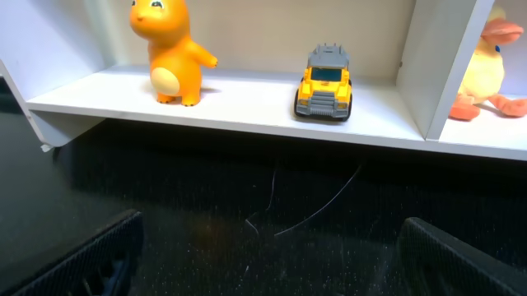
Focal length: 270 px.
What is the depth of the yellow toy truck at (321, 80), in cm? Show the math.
Physical size: about 5.2 cm
Edge pixels: (302, 79), (350, 83)
Size in pixels = sqrt((350 - 302)^2 + (83 - 79)^2) = 48 px
Distance from the camera = focal length * physical size / size in pixels = 270 * 5.2 / 48 = 29.2 cm
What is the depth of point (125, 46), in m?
0.523
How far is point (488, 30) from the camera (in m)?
0.287
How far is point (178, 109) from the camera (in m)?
0.346
